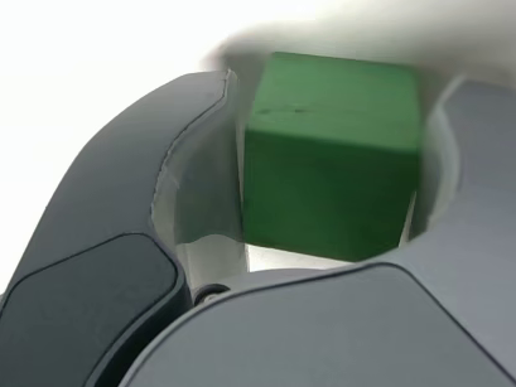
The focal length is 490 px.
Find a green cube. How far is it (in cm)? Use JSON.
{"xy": [331, 159], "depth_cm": 11.2}
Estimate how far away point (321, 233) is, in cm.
12.3
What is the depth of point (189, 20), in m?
0.144
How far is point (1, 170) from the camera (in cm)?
20.5
